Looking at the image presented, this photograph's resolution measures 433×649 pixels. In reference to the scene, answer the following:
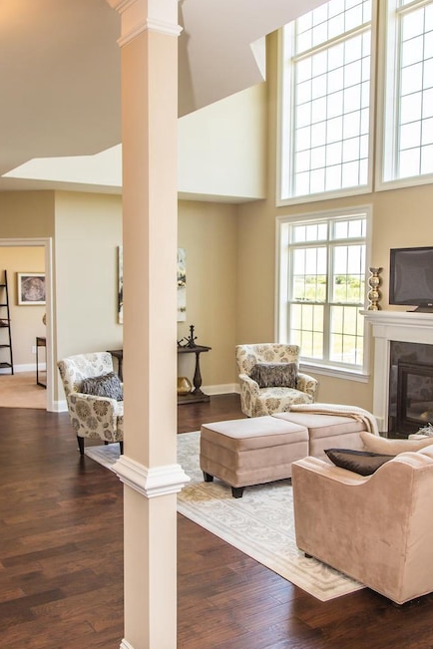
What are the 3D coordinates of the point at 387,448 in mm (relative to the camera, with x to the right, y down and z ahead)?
(976, 706, 3559)

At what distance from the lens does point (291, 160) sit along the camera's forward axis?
8364 millimetres

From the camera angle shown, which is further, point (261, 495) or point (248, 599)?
point (261, 495)

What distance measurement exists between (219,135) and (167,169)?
246 inches

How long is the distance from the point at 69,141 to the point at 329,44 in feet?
14.1

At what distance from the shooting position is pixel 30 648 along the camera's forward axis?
8.85 feet

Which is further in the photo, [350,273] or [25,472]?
[350,273]

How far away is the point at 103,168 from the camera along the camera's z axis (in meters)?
7.25

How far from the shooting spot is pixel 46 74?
3.25 meters

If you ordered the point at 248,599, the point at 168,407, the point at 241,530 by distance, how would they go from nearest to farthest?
the point at 168,407
the point at 248,599
the point at 241,530

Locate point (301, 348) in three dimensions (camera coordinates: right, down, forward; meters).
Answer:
(1.14, 0.32, 8.29)

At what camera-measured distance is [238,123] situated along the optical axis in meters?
8.41

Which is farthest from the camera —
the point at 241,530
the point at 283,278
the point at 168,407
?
the point at 283,278

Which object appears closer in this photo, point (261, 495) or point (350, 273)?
point (261, 495)

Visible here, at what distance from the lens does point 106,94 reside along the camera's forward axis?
3624 millimetres

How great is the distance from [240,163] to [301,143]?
843mm

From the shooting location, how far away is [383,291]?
6901 mm

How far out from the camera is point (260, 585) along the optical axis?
10.9ft

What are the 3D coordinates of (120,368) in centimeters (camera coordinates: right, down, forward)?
(-126, 57, 804)

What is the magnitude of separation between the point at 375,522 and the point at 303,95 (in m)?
6.49

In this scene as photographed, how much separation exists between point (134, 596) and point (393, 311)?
4930 millimetres

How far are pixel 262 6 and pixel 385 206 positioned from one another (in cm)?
469

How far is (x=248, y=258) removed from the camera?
9.00 m
